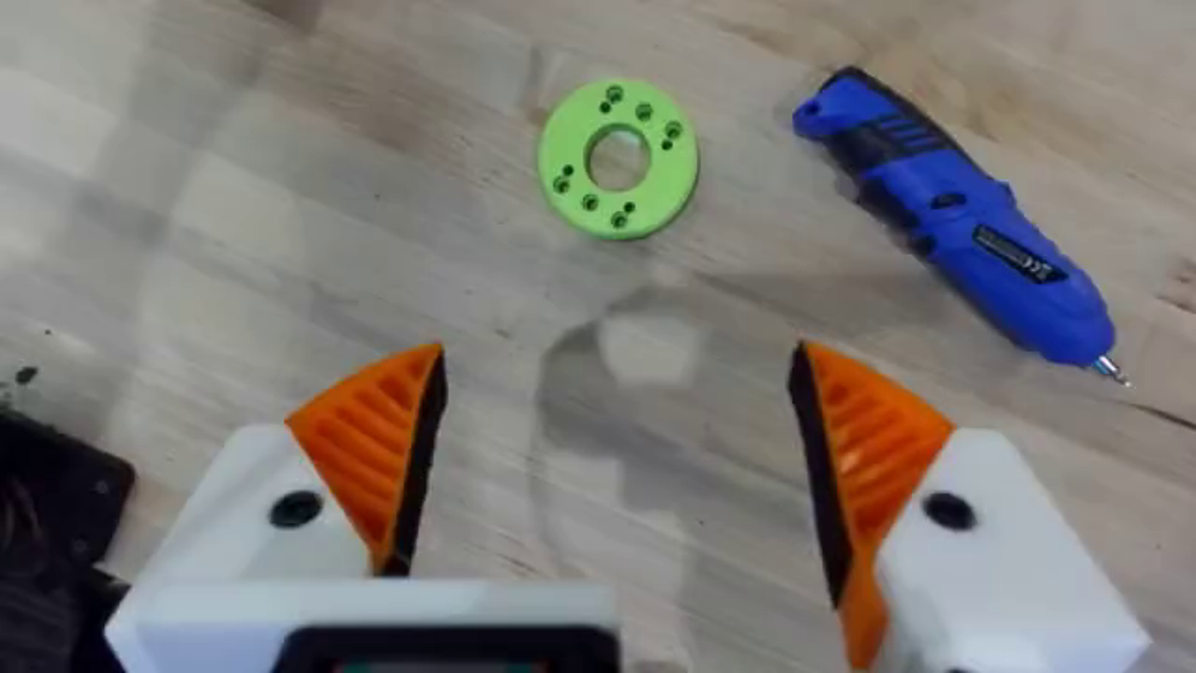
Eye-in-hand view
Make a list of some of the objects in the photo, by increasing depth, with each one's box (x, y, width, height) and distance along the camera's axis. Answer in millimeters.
- blue electric screwdriver: [792, 67, 339, 318]; 345 mm
- black plastic part: [856, 179, 62, 53]; 364 mm
- green ring: [538, 80, 161, 159]; 379 mm
- black plastic part: [0, 409, 135, 157]; 417 mm

